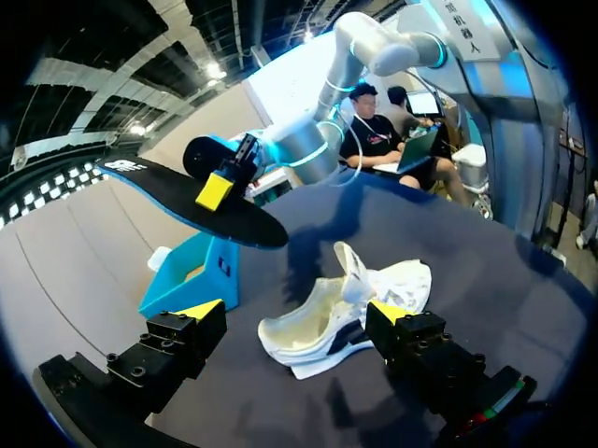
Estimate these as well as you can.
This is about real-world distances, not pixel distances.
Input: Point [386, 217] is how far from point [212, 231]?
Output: Point [212, 231] and point [386, 217] sit about 48 cm from each other.
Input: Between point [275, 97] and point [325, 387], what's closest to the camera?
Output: The nearer to the camera, of point [275, 97] and point [325, 387], is point [325, 387].
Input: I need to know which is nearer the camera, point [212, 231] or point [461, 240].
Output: Of point [212, 231] and point [461, 240], the shallower in depth is point [212, 231].
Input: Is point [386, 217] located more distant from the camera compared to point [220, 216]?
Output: yes
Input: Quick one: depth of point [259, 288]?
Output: In this image, the depth of point [259, 288] is roughly 51 cm.
